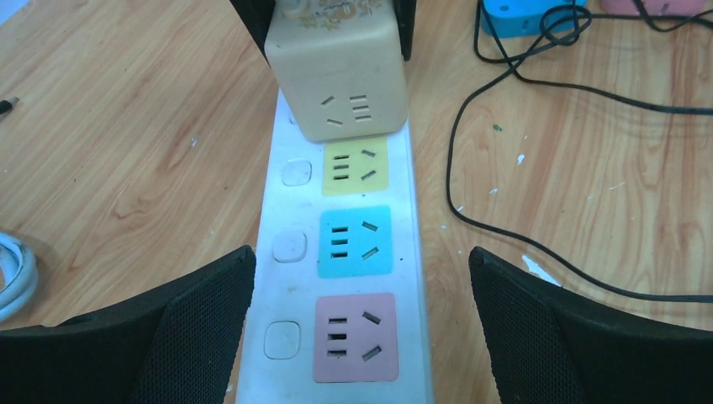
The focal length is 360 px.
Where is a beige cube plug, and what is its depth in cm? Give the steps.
Pixel: (333, 45)
Opposite edges: (274, 74), (401, 56)
Size in the image = √((401 - 274)² + (74 - 56)²) = 128 px
Physical size ≈ 5.5 cm
Distance from the camera = focal length · physical size / size in the image = 360 · 5.5 / 128 = 15.5 cm
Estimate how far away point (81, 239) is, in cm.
23.6
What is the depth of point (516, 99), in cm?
22.6
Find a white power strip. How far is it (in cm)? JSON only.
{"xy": [337, 342], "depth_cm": 14.5}
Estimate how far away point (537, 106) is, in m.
0.220
